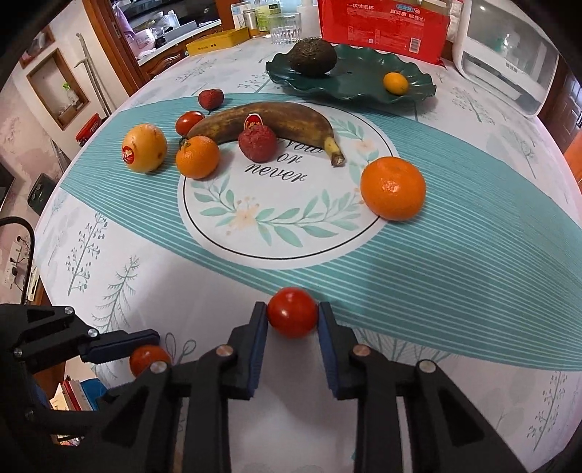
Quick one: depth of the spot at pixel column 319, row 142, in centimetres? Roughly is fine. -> Along the camera's viewing axis, the spot at pixel column 319, row 142 is 17 centimetres out.
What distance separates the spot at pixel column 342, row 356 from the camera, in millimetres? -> The camera sees the spot at pixel column 342, row 356 at a depth of 79 millimetres.
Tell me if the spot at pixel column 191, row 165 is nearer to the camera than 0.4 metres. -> Yes.
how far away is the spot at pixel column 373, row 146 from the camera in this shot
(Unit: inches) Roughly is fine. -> The distance between the lens and the spot at pixel column 373, row 146 is 7 inches.
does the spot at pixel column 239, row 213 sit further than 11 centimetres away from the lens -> Yes.
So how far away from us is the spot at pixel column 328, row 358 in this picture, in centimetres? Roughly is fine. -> From where the picture was taken, the spot at pixel column 328, row 358 is about 9 centimetres away.
